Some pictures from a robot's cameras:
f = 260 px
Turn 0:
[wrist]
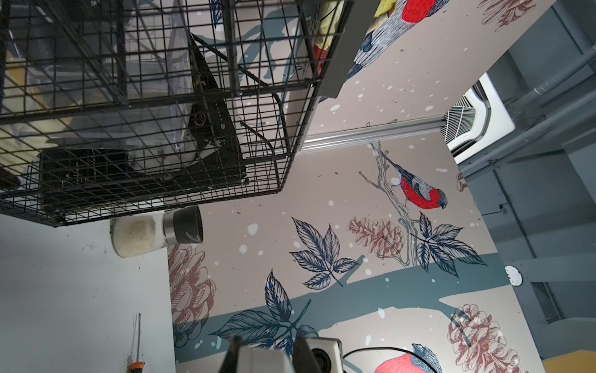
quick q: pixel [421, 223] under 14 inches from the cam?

no

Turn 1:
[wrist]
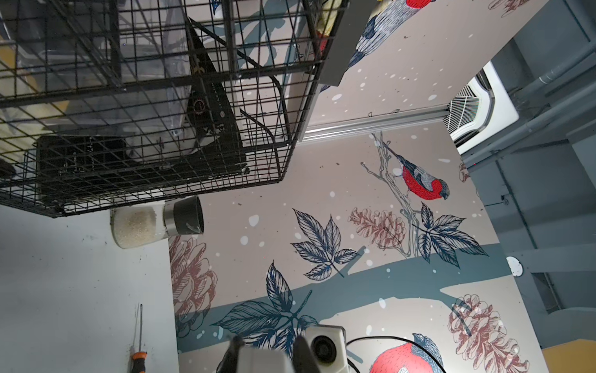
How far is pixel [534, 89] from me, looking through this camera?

78.5 inches

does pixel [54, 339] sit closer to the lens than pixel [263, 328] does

yes

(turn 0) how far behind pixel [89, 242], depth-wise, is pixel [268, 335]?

14.8 inches

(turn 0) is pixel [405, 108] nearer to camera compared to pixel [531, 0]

no

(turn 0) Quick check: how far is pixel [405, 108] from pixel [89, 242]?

34.8 inches

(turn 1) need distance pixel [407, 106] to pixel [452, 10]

12.8 inches

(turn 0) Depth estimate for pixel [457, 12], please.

23.7 inches

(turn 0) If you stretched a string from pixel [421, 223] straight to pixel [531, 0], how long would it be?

21.0 inches

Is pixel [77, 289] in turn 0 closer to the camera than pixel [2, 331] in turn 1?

no

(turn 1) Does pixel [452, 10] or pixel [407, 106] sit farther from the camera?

pixel [407, 106]

